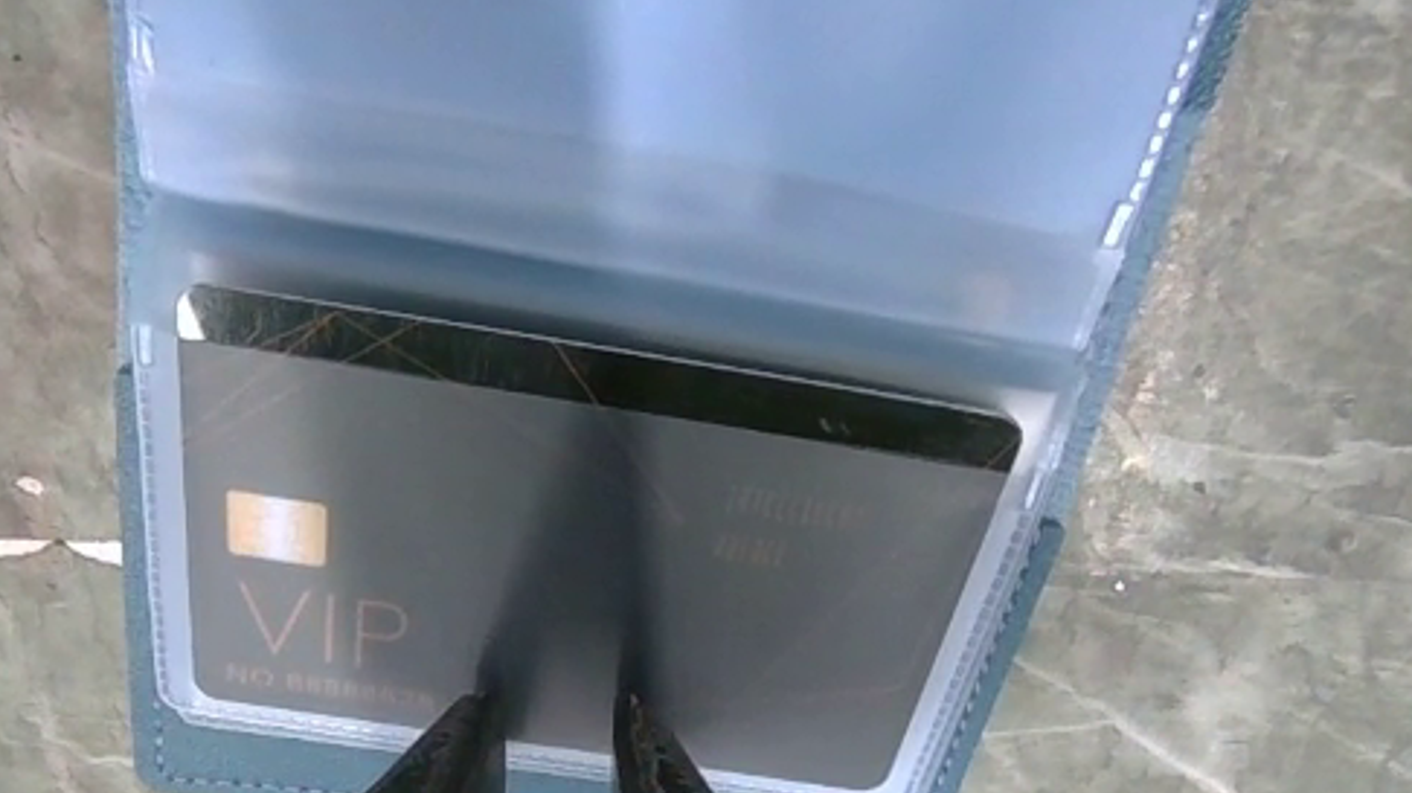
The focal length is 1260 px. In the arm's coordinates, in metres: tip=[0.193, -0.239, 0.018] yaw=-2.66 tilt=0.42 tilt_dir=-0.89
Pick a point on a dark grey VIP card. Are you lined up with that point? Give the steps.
Dark grey VIP card: at (780, 556)
Spot straight below the gripper: (560, 714)
Error right in the image: about 0.025 m
Error up in the image: about 0.023 m
Image right, in the arm's axes = (cos(yaw), sin(yaw)) = (cos(-2.66), sin(-2.66)) = (-0.886, -0.463)
Image up, in the arm's axes = (-sin(yaw), cos(yaw)) = (0.463, -0.886)
Move = error right * image right + error up * image up = 0.025 * (-0.886, -0.463) + 0.023 * (0.463, -0.886) = (-0.012, -0.032) m
New position = tip + move = (0.193, -0.239) + (-0.012, -0.032) = (0.181, -0.271) m
Distance to move = sqrt((-0.012)^2 + (-0.032)^2) = 0.034 m
Lined up (within 0.02 m)? 0.034 >= 0.02, so no
